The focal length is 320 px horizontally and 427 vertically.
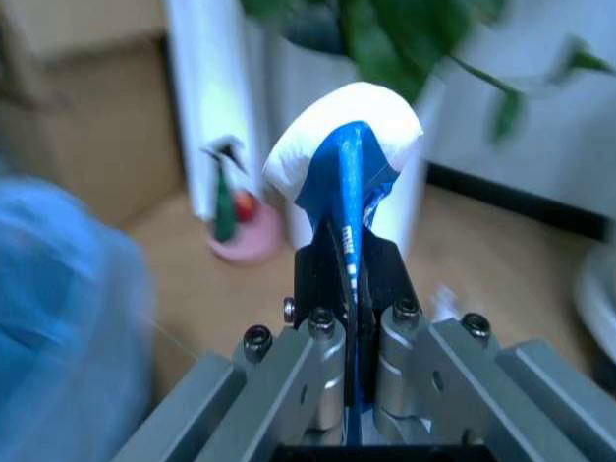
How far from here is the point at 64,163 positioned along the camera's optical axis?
75.6cm

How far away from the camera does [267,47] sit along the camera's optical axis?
0.873m

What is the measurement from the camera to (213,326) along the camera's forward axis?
0.727 meters

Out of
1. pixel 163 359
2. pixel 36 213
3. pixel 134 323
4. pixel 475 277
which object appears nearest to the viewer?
pixel 36 213

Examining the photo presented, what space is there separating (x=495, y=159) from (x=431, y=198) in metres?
0.208

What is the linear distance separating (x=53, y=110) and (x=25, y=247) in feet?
1.878

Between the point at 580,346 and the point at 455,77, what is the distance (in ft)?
2.071

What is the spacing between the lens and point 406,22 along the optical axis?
0.461 meters

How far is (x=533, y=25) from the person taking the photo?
2.761 feet

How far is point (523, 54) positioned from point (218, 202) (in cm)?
88.6

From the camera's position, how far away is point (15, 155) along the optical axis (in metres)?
0.861

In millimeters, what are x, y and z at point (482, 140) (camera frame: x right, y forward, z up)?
(551, 1004, 215)

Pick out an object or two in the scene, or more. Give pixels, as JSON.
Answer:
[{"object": "blue-white wrapper", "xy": [347, 161]}]

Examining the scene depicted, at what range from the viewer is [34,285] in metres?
0.295

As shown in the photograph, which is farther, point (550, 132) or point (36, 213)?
point (550, 132)

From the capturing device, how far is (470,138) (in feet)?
3.363

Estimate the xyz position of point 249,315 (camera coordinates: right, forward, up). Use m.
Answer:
(-0.139, 0.749, -0.148)

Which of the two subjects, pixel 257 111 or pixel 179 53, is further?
pixel 257 111
